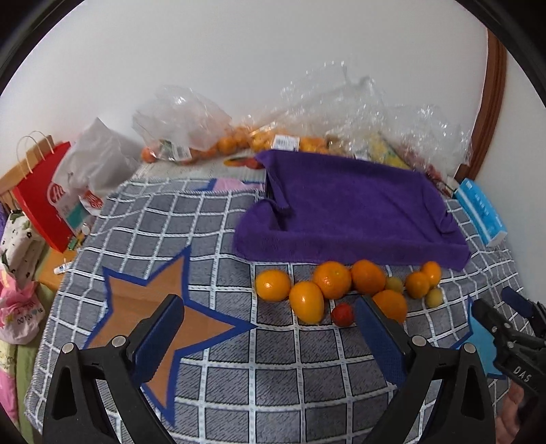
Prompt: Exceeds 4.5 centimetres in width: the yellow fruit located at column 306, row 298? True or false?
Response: false

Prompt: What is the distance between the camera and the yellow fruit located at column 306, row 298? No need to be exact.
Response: 18 centimetres

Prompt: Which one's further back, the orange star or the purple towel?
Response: the purple towel

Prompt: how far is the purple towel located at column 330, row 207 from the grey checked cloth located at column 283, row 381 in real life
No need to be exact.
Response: 24 centimetres

